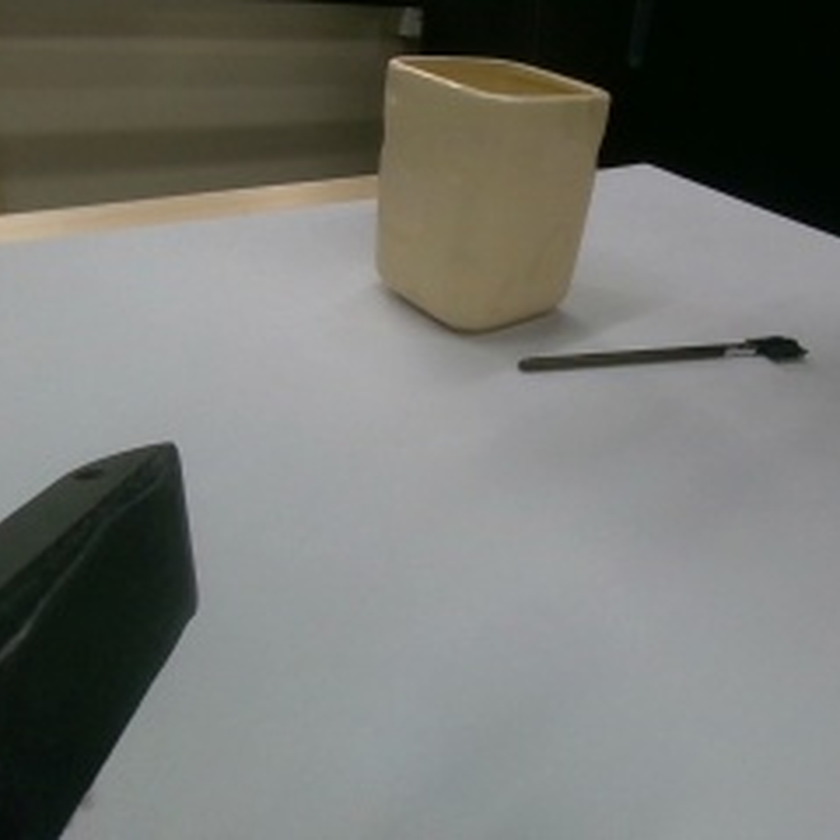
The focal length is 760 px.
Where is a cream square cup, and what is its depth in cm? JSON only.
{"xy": [495, 124], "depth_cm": 30.8}
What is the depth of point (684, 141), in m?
1.154
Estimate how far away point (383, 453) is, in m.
0.280
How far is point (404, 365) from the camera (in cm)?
33.5
